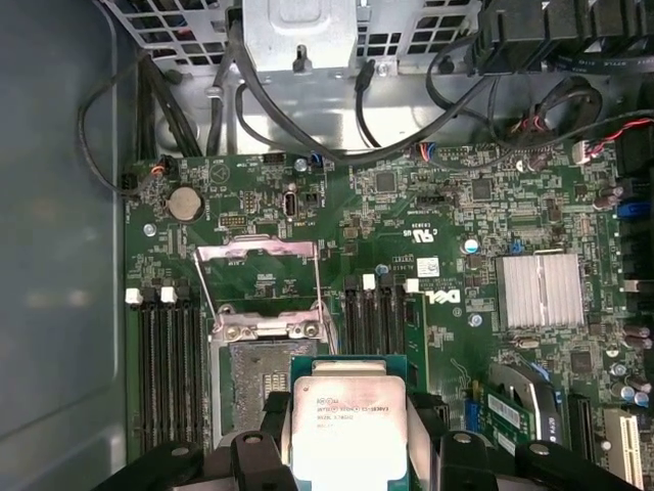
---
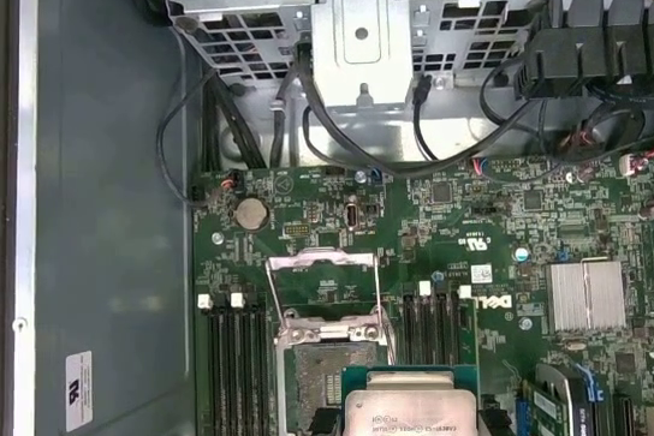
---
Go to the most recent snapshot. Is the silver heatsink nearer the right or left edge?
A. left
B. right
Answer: B. right
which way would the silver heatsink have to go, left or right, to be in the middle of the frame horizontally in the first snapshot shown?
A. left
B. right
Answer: A. left
